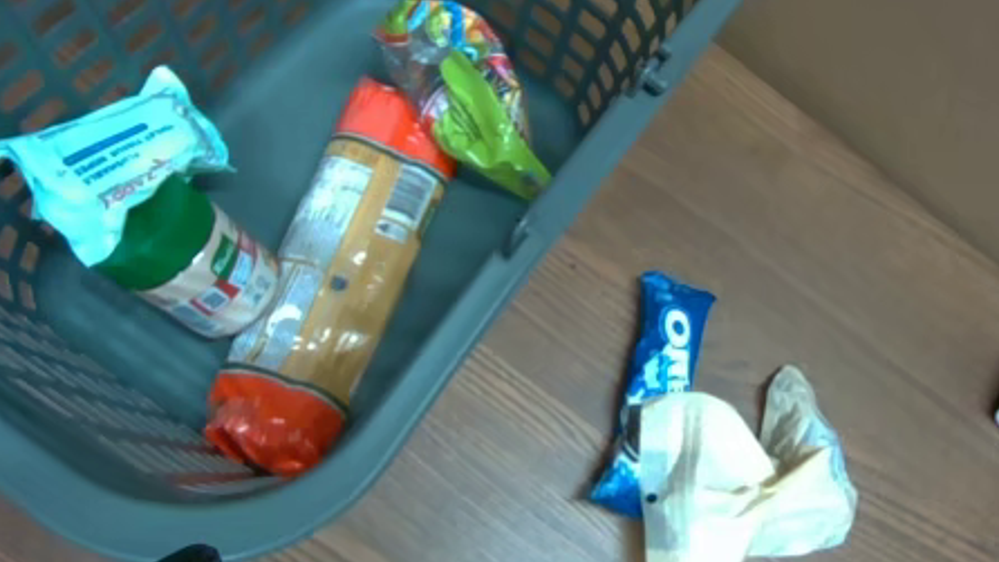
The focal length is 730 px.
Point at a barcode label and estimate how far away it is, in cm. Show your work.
Location: (408, 202)
Edge pixels: (398, 223), (424, 170)
Apparent size = √((424 − 398)² + (223 − 170)²) = 59 px
True size ≈ 4.3 cm
Distance = focal length × true size ÷ apparent size = 730 × 4.3 ÷ 59 = 53.2 cm
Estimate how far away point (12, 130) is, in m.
0.383
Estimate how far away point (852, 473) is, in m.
0.605
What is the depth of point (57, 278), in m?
0.453
